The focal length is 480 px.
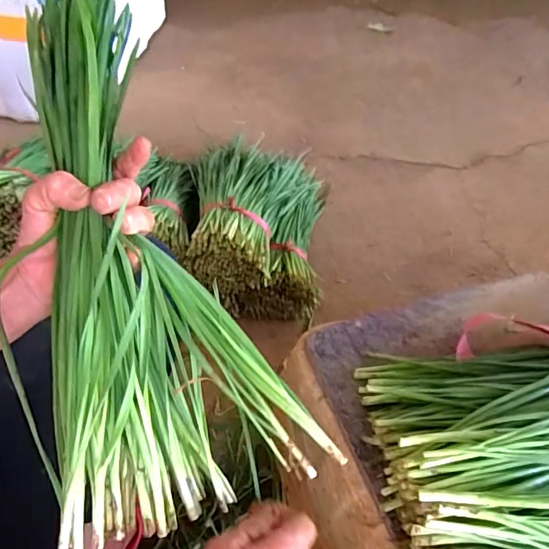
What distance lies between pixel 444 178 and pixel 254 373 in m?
1.008

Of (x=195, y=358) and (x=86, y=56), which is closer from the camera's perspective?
(x=195, y=358)

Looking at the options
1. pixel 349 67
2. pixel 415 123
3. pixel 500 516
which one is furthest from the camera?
pixel 349 67

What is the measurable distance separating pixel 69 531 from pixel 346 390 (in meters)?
0.278

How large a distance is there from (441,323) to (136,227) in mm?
333

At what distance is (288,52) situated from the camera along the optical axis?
1541 millimetres

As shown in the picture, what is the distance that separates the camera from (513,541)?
31.6 centimetres

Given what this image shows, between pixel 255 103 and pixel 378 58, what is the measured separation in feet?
1.332

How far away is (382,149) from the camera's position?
1.278 metres

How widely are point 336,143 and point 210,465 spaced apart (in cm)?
108.7

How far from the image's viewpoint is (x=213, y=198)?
0.854 metres

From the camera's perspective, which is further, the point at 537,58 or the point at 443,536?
the point at 537,58

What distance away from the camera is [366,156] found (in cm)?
126.0

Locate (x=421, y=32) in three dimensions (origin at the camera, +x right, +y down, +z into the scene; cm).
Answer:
(42.3, -70.1, 164.8)

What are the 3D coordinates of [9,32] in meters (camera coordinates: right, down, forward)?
(-0.606, -0.537, 1.119)

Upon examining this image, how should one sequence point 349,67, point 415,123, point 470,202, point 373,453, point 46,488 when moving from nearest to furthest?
1. point 46,488
2. point 373,453
3. point 470,202
4. point 415,123
5. point 349,67

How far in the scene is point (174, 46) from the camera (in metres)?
1.584

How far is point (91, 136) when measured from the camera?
343 mm

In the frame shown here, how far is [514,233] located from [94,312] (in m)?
1.028

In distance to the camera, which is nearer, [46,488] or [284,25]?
[46,488]

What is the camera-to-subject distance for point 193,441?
32.8cm

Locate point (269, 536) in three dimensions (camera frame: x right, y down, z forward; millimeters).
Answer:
(-3, 174, 296)

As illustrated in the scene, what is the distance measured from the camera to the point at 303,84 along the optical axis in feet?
4.695
